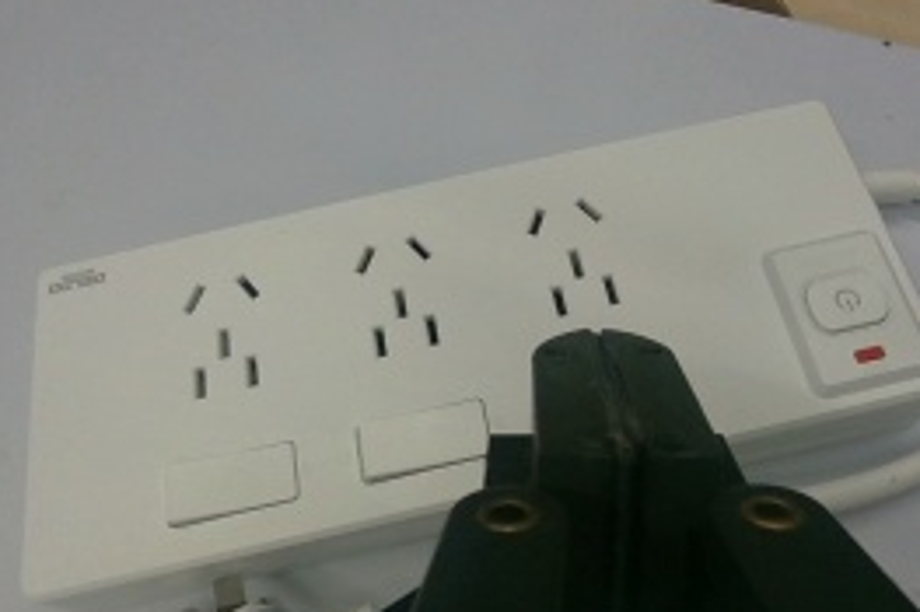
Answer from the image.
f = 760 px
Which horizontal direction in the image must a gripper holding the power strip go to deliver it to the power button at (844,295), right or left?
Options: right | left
right
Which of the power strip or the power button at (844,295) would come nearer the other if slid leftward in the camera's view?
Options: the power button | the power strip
the power button
